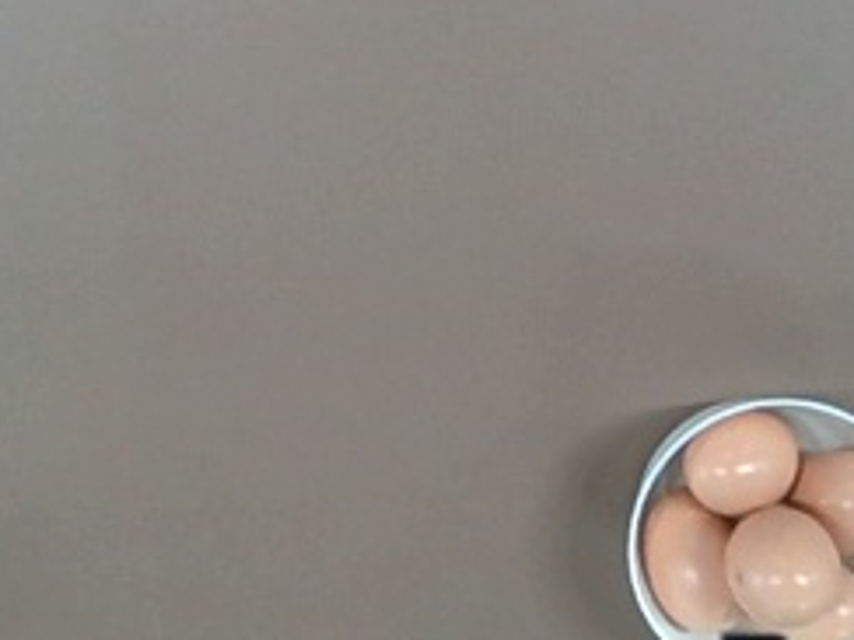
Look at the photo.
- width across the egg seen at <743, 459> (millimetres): 47
